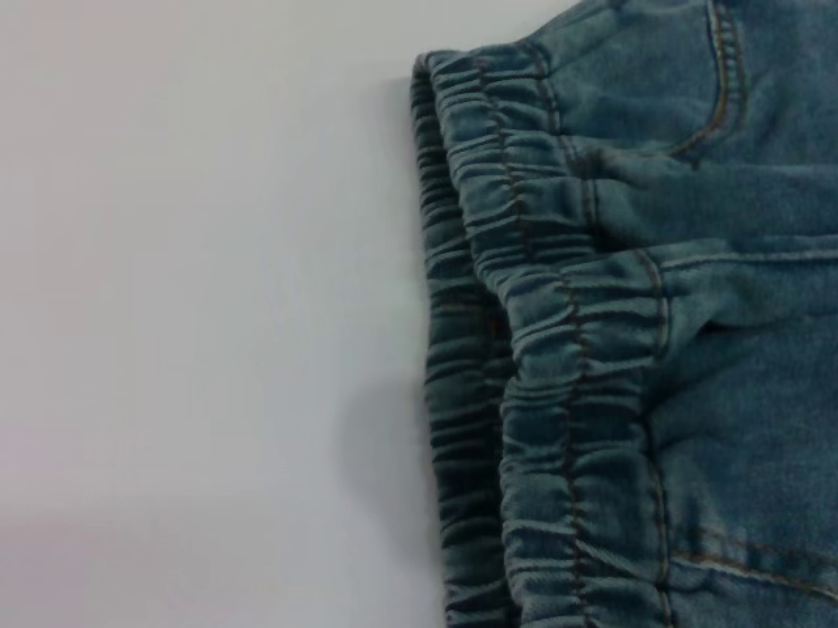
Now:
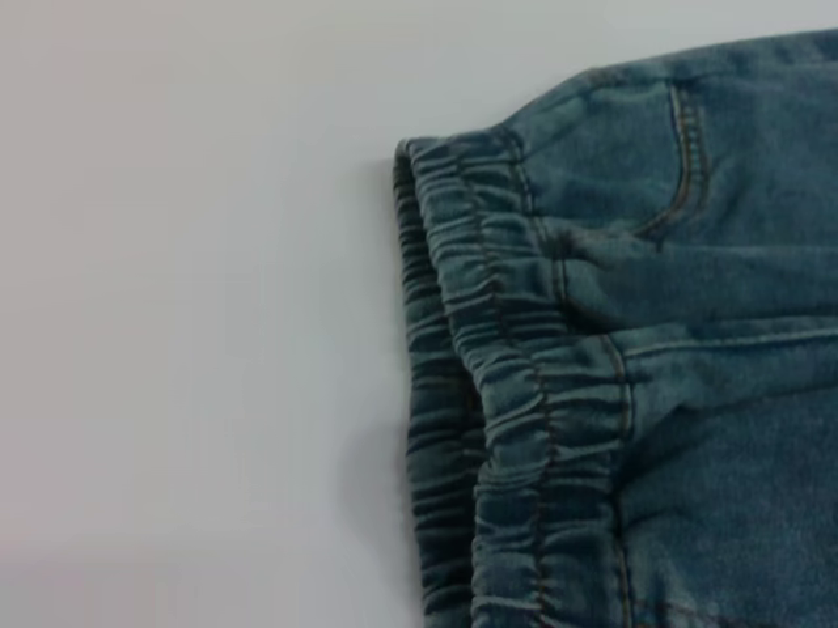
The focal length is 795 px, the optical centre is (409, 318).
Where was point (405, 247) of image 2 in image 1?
[423, 170]
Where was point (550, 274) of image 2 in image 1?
[580, 194]
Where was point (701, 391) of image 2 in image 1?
[739, 307]
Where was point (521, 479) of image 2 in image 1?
[552, 394]
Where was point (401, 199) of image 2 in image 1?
[419, 119]
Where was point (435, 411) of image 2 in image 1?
[455, 339]
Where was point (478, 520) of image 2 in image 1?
[506, 439]
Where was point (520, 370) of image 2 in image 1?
[548, 283]
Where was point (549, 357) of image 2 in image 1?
[579, 271]
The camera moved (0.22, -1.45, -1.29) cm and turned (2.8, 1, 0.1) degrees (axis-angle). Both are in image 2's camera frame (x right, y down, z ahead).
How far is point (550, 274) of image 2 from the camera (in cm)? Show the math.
Same point in image 1: (580, 194)
Lens distortion: small
With the camera's turn undone = (580, 194) rotated by (-2.8, -1, -0.1) degrees = (564, 234)
Shift in y = 234 − 274 = -40 px
Pixels from centre = 234 − 318 = -84 px
Depth = (focal length × move down − pixels from centre × move ahead) ÷ shift = (795 × (-1.45) − (-84) × (-1.29)) ÷ (-40) = (-1152.75 − 108.36) ÷ (-40) = -1261.11 ÷ (-40) = 31.5 cm
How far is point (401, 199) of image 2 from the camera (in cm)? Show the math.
Same point in image 1: (419, 119)
Lens distortion: small
With the camera's turn undone = (419, 119) rotated by (-2.8, -1, -0.1) degrees = (405, 160)
Shift in y = 160 − 199 = -39 px
Pixels from centre = 160 − 318 = -158 px
Depth = (focal length × move down − pixels from centre × move ahead) ÷ shift = (795 × (-1.45) − (-158) × (-1.29)) ÷ (-39) = (-1152.75 − 203.82) ÷ (-39) = -1356.57 ÷ (-39) = 34.8 cm
